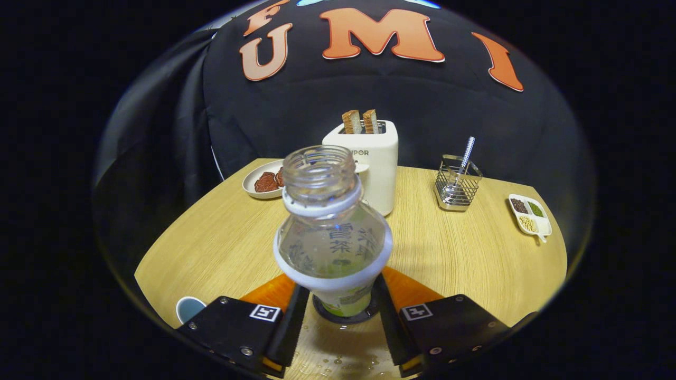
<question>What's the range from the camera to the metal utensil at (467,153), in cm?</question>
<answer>around 30.7 centimeters</answer>
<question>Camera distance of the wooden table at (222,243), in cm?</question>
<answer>around 29.0 centimeters</answer>
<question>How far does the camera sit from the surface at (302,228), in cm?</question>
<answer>around 8.1 centimeters</answer>
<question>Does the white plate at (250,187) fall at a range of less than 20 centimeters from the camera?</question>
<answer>no</answer>
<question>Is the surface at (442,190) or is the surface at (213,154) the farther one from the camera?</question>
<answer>the surface at (213,154)</answer>
